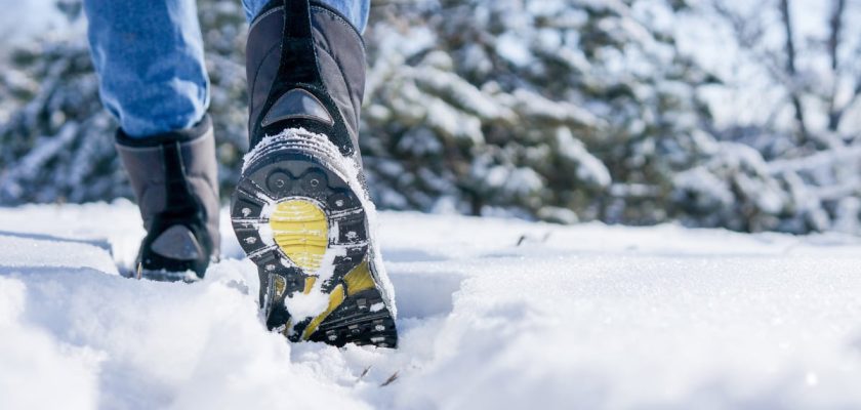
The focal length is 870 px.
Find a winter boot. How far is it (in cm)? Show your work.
Location: (174, 200)
Endpoints: (170, 132), (182, 280)
Size in pixels = sqrt((182 - 170)^2 + (280 - 132)^2) = 148 px
Physical size ≈ 21.0 cm
Distance from the camera = focal length * physical size / size in pixels = 870 * 21.0 / 148 = 123.4 cm
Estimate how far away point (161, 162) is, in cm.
123.0
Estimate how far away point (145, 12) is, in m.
1.146
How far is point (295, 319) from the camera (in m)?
0.889
